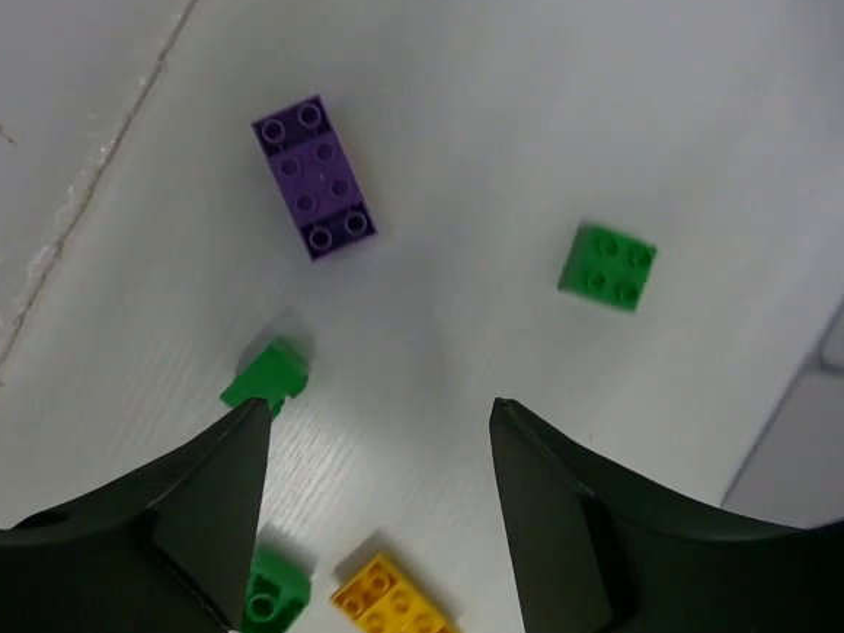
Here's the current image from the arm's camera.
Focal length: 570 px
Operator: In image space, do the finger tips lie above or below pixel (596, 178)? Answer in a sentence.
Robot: The finger tips appear below pixel (596, 178) in the photo.
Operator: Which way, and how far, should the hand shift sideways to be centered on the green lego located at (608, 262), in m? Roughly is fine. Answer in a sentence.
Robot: With respect to the gripper tips, the lateral displacement of the green lego located at (608, 262) is 0.10 metres to the right.
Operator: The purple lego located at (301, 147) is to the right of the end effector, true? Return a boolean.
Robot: false
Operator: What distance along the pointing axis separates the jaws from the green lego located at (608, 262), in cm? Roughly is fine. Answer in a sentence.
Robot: Projected onto the approach axis, the distance from the fingertips to the green lego located at (608, 262) comes to 11 centimetres.
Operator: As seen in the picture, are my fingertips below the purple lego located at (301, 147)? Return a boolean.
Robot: True.
